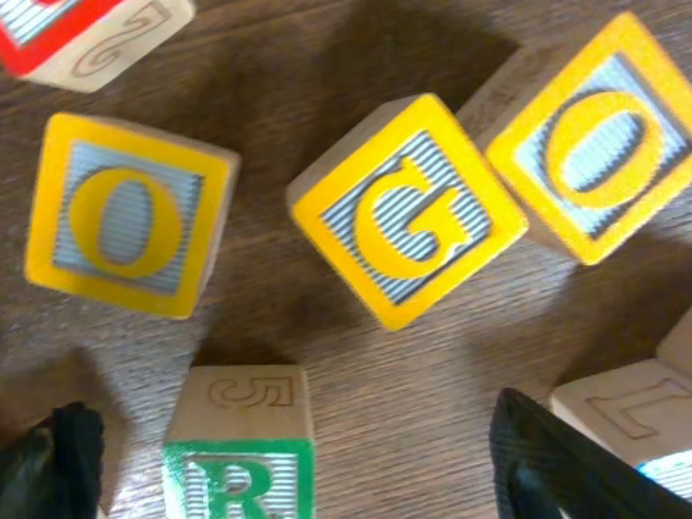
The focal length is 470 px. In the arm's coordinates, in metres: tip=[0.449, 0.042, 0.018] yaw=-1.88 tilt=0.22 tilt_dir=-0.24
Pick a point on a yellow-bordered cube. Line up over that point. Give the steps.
Yellow-bordered cube: pixel (133, 182)
Going straight down, the gripper lands at: (276, 425)
Gap right in the image ≈ -0.024 m
Gap up in the image ≈ 0.049 m
Image right, in the arm's axes = (cos(yaw), sin(yaw)) = (cos(-1.88), sin(-1.88)) = (-0.304, -0.953)
Image up, in the arm's axes = (-sin(yaw), cos(yaw)) = (0.953, -0.304)
Move = gap right × image right + gap up × image up = -0.024 × (-0.304, -0.953) + 0.049 × (0.953, -0.304) = (0.054, 0.008) m
New position = tip + move = (0.449, 0.042) + (0.054, 0.008) = (0.503, 0.050) m
Distance to move = √(0.054² + 0.008²) = 0.055 m
Lined up before the move (within 0.02 m)? 0.055 ≥ 0.02, so no
